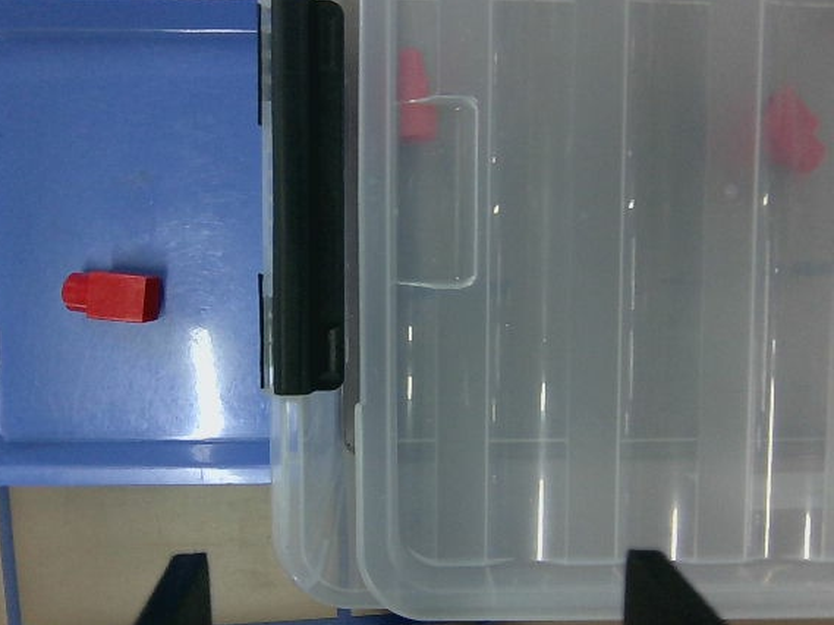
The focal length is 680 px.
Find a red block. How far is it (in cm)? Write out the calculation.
Pixel: (106, 295)
Opposite edges: (61, 291), (159, 301)
Size in the image = √((159 − 61)² + (301 − 291)²) = 99 px
Actual size ≈ 6.3 cm
Distance from the camera = focal length × actual size / size in the image = 680 × 6.3 / 99 = 43.3 cm
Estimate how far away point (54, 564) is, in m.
0.488
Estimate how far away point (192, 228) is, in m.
0.472
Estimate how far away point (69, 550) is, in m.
0.487
